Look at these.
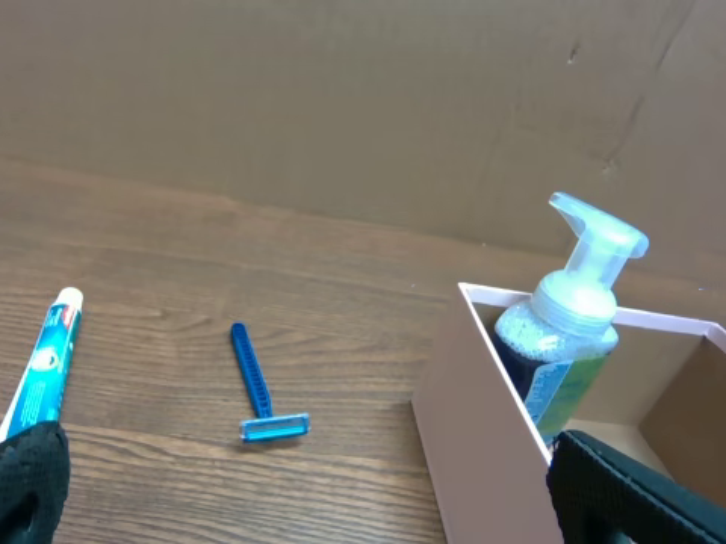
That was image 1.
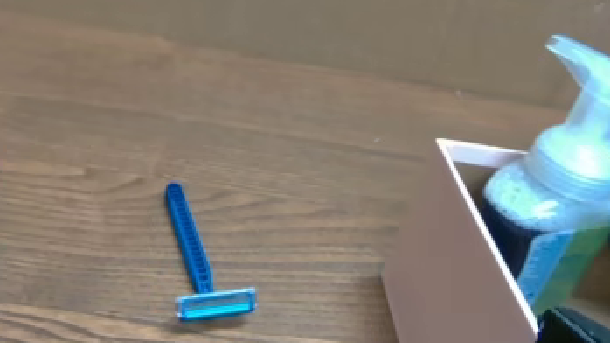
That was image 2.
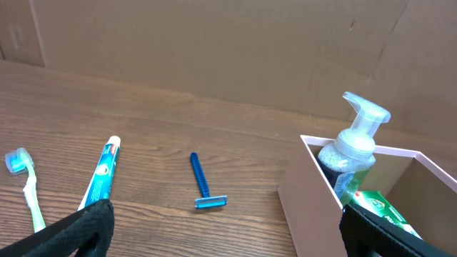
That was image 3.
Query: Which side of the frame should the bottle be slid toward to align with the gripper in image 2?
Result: Left.
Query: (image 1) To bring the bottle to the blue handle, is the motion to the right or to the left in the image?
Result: Left.
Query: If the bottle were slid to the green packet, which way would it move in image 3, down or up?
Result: Down.
